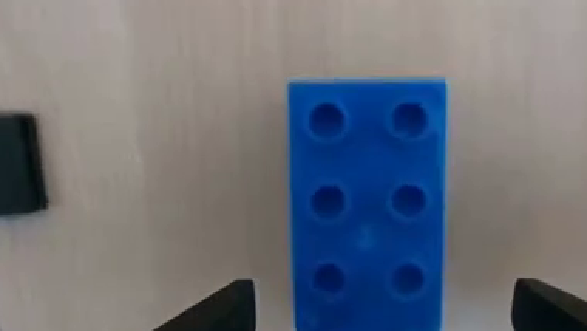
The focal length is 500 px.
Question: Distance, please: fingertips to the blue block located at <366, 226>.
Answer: ~0.016 m

